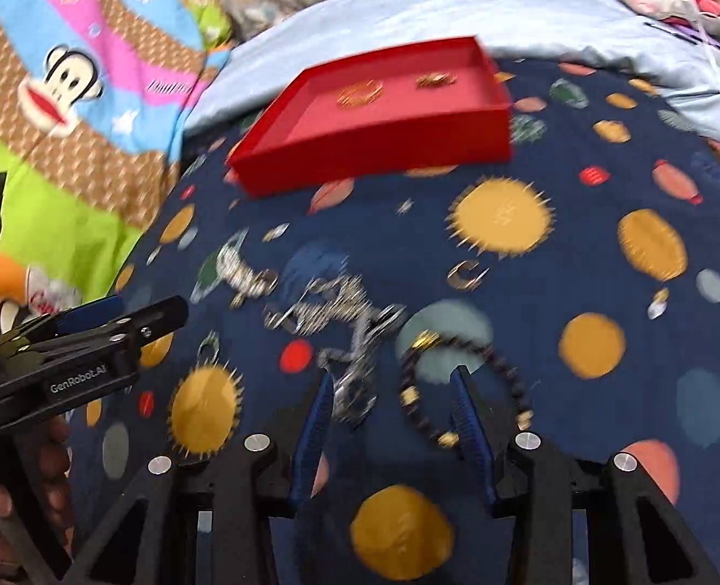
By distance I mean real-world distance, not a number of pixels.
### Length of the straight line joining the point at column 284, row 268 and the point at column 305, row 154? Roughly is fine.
10cm

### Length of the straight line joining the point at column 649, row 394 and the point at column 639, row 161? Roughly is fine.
20cm

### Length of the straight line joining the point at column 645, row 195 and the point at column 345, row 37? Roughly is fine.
58cm

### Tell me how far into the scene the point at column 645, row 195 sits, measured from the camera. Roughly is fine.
18cm

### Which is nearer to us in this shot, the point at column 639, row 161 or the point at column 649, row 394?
the point at column 649, row 394

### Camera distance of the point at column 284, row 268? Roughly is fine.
24cm

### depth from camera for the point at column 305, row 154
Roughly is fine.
26cm

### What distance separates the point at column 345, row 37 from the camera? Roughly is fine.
50cm

